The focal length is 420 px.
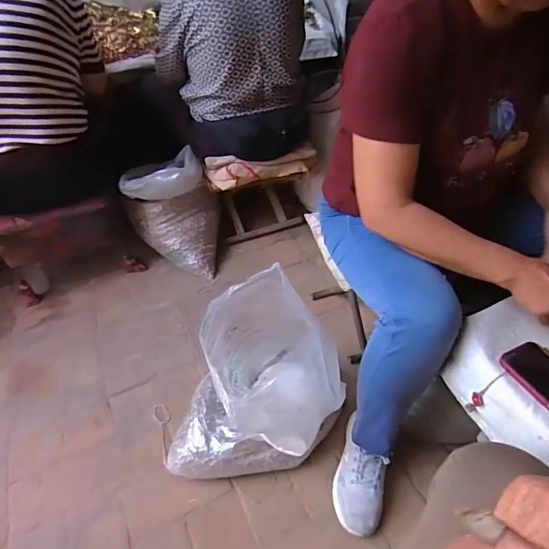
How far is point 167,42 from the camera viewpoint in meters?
1.091

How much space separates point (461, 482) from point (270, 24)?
102.6cm

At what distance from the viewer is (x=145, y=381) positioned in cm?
107.9

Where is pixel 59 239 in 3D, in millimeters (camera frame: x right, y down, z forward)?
(-596, -98, 1164)

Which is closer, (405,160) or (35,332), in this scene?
(405,160)

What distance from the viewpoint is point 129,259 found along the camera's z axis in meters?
1.321

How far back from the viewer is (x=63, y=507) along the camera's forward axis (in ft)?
2.847

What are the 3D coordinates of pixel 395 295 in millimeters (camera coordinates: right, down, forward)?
(196, 34, 678)

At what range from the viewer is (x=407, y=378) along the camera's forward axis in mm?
717

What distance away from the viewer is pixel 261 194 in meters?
1.453

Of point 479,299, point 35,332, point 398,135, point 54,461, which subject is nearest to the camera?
point 398,135

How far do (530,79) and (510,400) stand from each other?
0.488 meters

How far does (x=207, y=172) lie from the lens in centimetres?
128.9

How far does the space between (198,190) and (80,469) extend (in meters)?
0.813

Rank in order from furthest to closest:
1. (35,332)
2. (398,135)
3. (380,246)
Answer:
(35,332), (380,246), (398,135)

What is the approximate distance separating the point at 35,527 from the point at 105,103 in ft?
3.427

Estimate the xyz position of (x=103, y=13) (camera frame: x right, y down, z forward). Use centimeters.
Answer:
(-61.1, -93.5, 149.9)

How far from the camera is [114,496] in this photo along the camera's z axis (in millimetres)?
880

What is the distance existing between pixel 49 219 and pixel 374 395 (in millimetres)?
868

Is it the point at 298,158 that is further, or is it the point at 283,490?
the point at 298,158

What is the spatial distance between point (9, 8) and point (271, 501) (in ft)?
3.961

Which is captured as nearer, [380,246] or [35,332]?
[380,246]

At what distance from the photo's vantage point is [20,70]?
38.52 inches
